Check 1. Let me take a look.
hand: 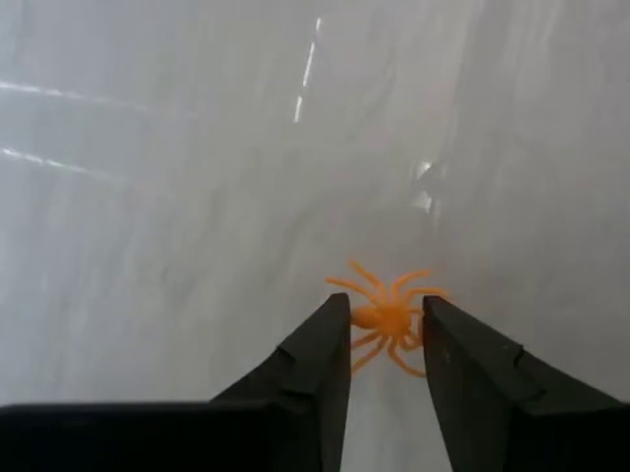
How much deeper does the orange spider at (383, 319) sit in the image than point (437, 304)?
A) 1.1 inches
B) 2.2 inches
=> A
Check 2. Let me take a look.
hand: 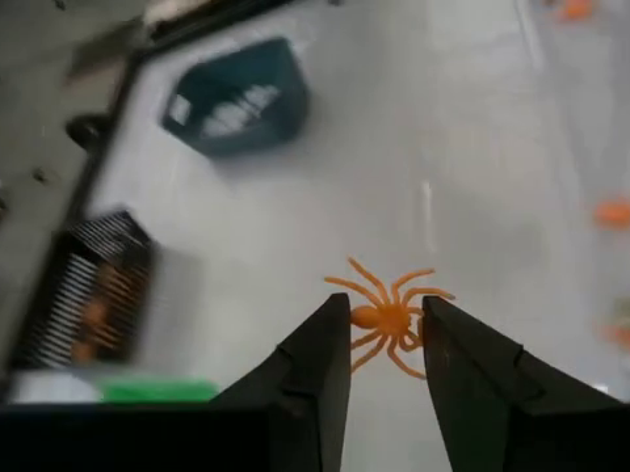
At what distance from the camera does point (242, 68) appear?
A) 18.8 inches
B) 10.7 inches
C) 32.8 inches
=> A
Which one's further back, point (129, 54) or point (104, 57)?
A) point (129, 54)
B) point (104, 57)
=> B
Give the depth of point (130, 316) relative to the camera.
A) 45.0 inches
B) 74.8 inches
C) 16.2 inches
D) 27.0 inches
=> C
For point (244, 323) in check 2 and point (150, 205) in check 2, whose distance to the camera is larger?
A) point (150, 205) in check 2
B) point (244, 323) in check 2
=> A
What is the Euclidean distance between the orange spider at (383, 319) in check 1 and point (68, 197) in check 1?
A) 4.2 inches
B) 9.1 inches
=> A
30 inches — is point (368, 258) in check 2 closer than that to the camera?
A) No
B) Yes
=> B
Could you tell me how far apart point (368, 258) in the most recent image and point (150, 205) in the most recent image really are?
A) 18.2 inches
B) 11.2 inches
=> B
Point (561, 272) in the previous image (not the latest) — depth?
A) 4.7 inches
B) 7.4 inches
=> A
